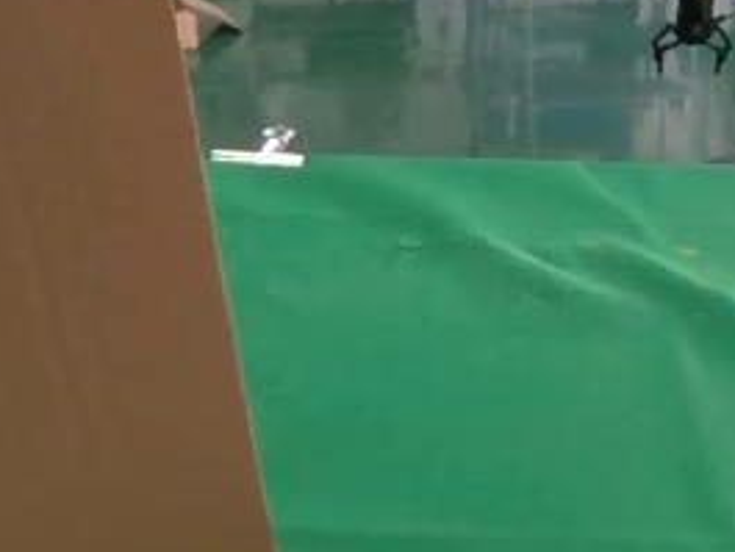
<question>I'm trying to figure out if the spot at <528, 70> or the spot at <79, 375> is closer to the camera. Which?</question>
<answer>The spot at <79, 375></answer>
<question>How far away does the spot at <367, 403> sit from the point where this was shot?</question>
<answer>About 51.1 centimeters</answer>
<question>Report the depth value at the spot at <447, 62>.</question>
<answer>About 341.5 centimeters</answer>
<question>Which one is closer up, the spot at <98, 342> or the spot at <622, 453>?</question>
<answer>The spot at <98, 342></answer>
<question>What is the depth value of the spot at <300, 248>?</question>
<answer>About 66.5 centimeters</answer>
